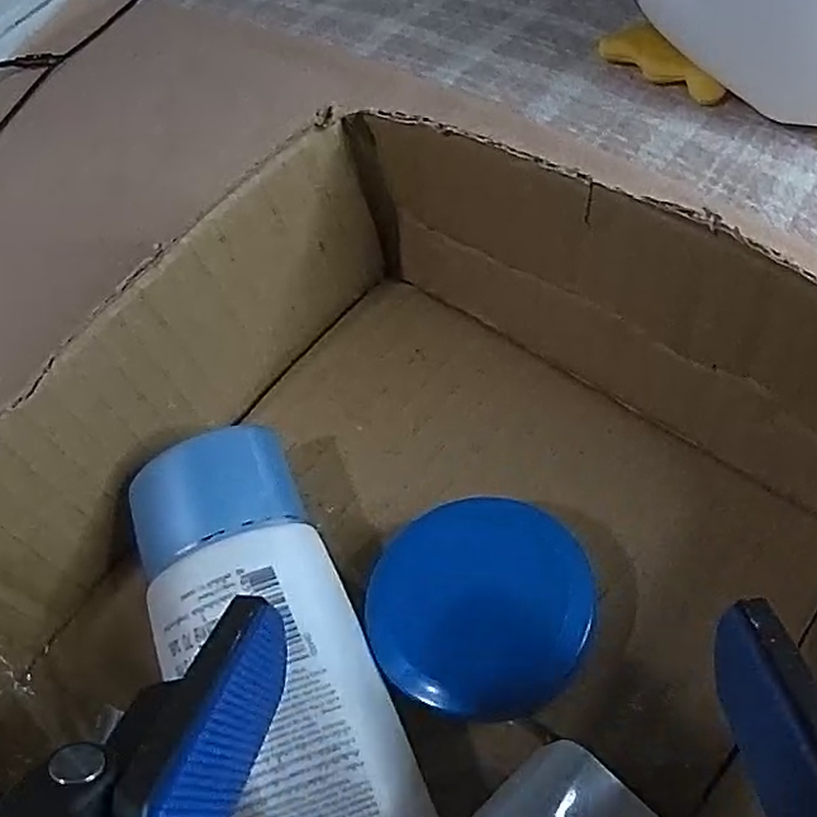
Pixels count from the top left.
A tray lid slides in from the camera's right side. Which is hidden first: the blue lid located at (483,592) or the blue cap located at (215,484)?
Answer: the blue lid
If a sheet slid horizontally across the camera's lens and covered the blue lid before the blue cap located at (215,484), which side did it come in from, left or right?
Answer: right
